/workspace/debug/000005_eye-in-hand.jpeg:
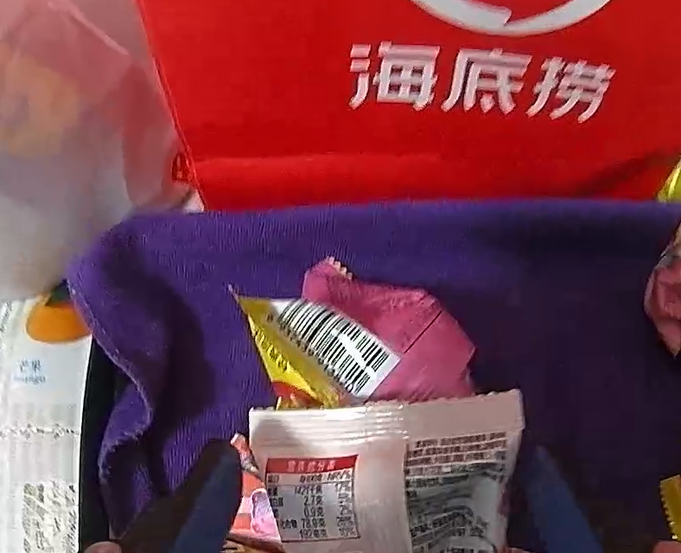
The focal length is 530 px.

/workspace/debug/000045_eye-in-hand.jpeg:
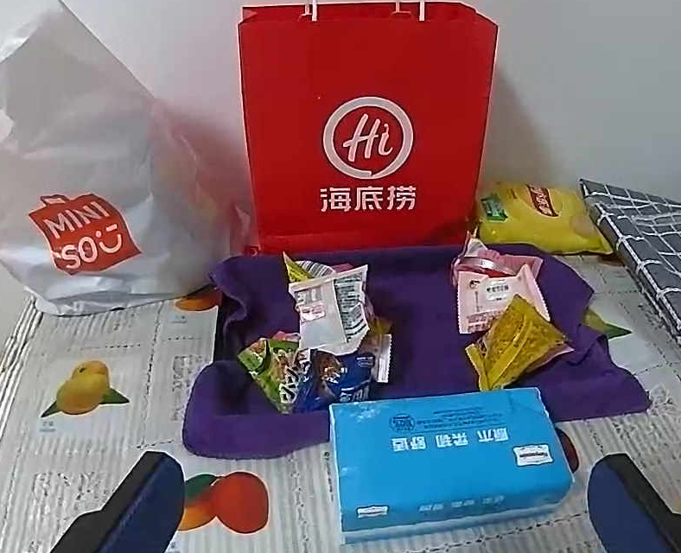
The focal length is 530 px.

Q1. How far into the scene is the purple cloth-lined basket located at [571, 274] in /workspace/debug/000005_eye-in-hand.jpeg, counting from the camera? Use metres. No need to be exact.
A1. 0.23 m.

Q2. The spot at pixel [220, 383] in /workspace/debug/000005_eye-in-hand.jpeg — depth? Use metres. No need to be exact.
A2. 0.20 m.

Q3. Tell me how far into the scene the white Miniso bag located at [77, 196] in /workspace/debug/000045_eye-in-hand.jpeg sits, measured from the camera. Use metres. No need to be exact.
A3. 0.42 m.

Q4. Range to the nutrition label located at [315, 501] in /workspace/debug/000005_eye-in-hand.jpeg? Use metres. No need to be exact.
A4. 0.11 m.

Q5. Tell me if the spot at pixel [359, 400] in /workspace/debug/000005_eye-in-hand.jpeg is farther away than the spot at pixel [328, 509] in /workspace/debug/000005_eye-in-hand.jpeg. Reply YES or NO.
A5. YES.

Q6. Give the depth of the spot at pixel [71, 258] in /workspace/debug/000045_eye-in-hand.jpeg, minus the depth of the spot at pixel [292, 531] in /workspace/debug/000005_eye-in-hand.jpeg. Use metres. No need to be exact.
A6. 0.36 m.

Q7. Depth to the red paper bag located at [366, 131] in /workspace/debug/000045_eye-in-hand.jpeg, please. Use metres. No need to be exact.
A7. 0.48 m.

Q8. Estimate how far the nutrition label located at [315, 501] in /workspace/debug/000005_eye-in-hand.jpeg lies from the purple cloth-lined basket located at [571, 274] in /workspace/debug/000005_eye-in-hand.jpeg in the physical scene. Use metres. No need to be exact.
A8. 0.17 m.

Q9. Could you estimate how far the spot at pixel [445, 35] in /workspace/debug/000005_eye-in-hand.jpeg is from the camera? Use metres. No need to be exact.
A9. 0.16 m.

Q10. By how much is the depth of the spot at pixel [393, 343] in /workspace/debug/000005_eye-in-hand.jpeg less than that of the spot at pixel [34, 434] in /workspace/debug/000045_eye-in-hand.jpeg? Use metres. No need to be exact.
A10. 0.25 m.

